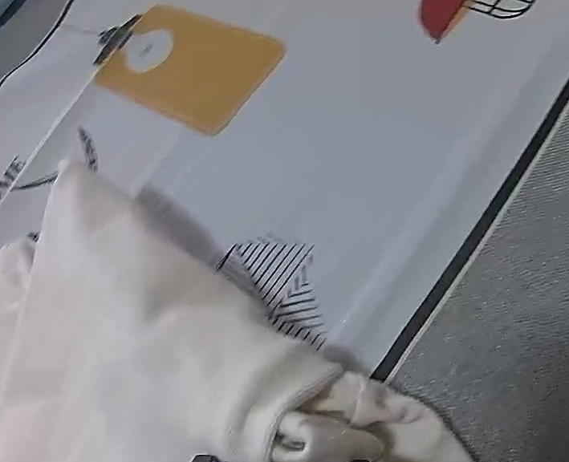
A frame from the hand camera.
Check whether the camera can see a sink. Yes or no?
No.

